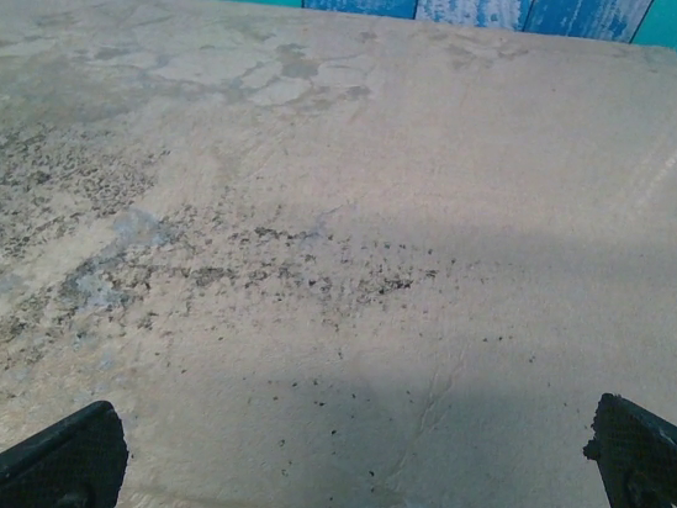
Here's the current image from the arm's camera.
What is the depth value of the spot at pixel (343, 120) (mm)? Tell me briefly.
The spot at pixel (343, 120) appears at a camera distance of 297 mm.
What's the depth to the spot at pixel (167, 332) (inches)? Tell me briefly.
Measured from the camera, the spot at pixel (167, 332) is 7.6 in away.
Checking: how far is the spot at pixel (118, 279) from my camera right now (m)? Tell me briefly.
The z-distance from the camera to the spot at pixel (118, 279) is 0.210 m.
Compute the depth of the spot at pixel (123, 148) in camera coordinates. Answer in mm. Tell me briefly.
Looking through the camera, the spot at pixel (123, 148) is about 266 mm away.
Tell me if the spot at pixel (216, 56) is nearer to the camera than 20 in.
yes
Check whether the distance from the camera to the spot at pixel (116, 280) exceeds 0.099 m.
yes
